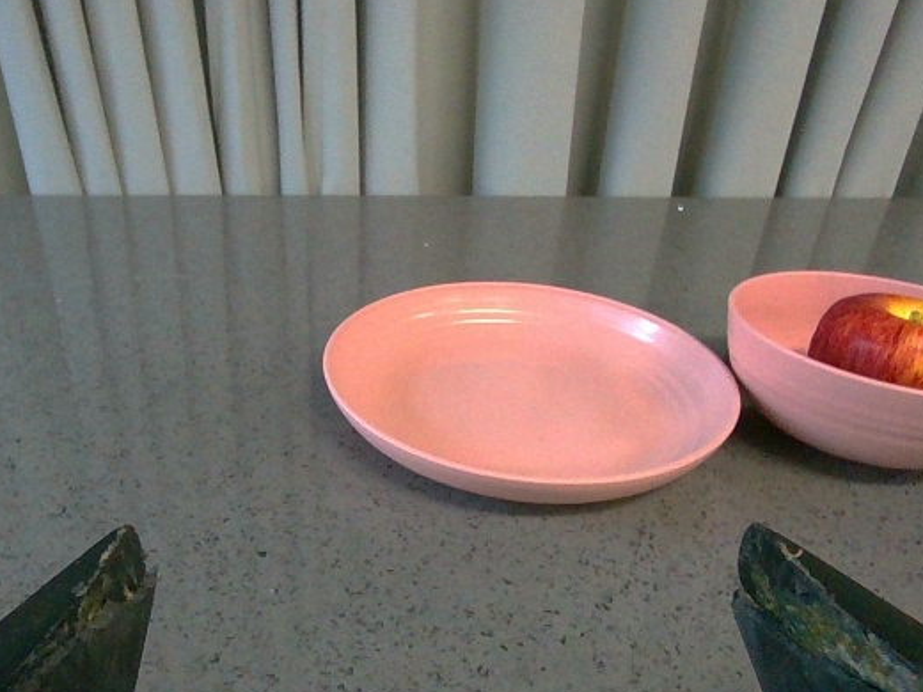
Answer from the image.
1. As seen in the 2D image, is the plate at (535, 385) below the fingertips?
no
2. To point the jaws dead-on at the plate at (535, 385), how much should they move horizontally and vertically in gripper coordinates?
8.0 centimetres to the right, 11.5 centimetres down
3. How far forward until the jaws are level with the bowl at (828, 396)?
16.5 centimetres
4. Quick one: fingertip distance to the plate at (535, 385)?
27.9 centimetres
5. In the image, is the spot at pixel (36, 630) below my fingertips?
yes
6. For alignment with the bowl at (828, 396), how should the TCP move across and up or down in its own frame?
17.7 centimetres to the right, 7.5 centimetres down
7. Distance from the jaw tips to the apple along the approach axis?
19.4 centimetres
